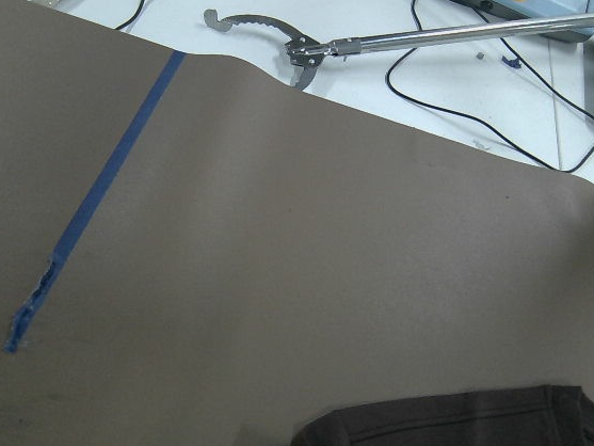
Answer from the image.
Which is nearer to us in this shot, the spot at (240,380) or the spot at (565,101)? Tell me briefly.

Should be the spot at (240,380).

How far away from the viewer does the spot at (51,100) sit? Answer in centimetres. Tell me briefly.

Approximately 34 cm.

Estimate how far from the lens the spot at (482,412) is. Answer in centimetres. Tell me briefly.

Roughly 29 cm from the viewpoint.

